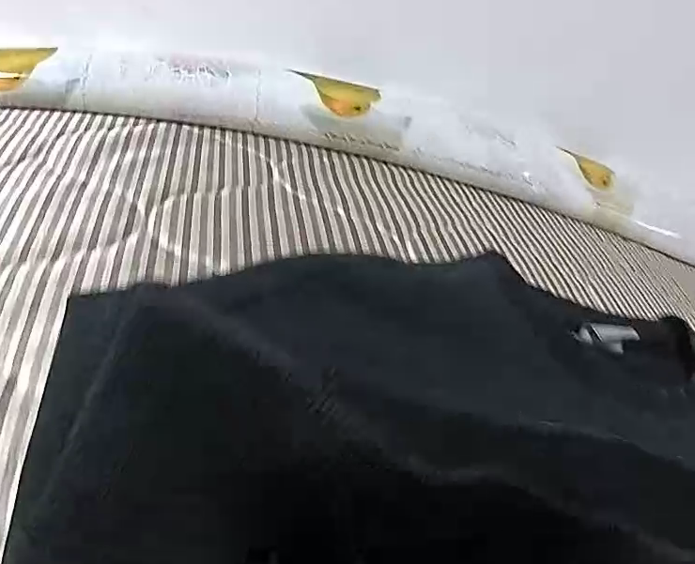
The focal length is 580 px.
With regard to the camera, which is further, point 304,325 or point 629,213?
point 629,213

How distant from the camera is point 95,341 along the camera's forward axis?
181mm

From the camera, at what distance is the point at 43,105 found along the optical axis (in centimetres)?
34.4

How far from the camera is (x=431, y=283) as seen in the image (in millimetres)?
272

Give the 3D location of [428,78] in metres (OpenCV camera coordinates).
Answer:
(0.066, -0.169, 0.446)

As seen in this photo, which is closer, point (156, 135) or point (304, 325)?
point (304, 325)

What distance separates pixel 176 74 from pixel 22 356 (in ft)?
0.81

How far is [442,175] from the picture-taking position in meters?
0.44

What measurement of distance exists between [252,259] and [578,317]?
18.6 centimetres

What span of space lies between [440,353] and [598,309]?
0.18 metres

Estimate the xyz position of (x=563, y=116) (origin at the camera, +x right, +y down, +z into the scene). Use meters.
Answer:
(0.194, -0.157, 0.481)

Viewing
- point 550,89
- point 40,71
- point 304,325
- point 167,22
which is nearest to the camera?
point 304,325

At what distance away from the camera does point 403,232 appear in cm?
34.7

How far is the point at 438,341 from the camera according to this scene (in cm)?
24.8

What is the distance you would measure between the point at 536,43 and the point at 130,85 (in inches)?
12.60

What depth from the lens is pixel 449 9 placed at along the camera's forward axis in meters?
0.42

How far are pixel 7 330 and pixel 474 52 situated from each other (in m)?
0.40

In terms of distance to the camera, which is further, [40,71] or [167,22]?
[167,22]

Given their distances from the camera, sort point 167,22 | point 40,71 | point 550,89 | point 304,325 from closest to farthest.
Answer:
point 304,325 < point 40,71 < point 167,22 < point 550,89

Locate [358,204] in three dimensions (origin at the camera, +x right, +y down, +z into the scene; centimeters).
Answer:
(0.7, -4.9, 35.9)

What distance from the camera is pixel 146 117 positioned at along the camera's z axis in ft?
1.22

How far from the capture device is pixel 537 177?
0.46 meters

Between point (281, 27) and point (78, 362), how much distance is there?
32.0 centimetres
